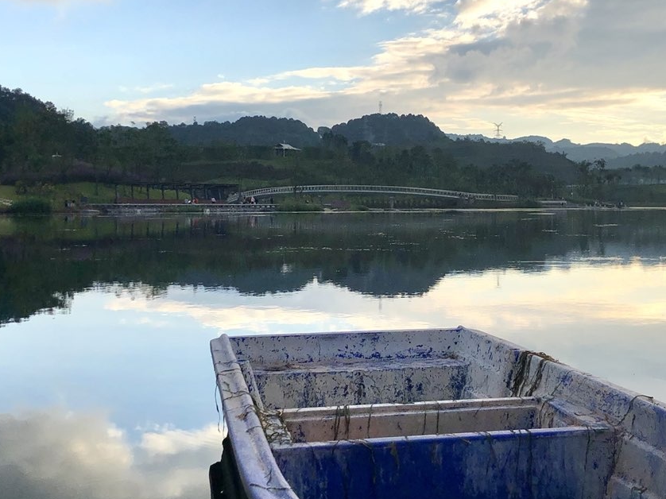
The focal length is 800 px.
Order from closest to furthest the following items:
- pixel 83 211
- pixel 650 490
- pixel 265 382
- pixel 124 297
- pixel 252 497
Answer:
pixel 252 497, pixel 650 490, pixel 265 382, pixel 124 297, pixel 83 211

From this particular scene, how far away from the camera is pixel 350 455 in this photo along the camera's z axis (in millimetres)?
4926

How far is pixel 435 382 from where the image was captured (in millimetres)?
7789

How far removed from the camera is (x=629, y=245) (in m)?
33.9

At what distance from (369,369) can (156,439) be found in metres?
2.12

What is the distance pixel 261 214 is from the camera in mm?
73011

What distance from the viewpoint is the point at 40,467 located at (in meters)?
6.96

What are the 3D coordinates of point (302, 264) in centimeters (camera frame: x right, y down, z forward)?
(-91, 44, 2453)

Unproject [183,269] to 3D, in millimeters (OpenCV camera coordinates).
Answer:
(-4122, 553, 22521)

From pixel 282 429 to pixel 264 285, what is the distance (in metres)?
13.8

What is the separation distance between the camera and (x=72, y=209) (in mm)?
68206

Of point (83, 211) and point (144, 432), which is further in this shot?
point (83, 211)

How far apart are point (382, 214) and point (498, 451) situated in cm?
7478

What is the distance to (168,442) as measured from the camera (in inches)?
302

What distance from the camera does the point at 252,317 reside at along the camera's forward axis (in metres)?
14.3

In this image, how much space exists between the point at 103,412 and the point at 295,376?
7.92 feet

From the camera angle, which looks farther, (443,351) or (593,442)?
(443,351)

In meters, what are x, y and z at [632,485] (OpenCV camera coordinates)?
(1.84, 1.45, 4.86)

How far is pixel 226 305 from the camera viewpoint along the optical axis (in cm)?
1577

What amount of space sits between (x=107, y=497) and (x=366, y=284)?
44.7 ft

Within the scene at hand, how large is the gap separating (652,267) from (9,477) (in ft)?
69.1

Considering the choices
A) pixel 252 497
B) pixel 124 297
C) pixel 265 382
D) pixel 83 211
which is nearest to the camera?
pixel 252 497

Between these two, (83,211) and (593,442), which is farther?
(83,211)
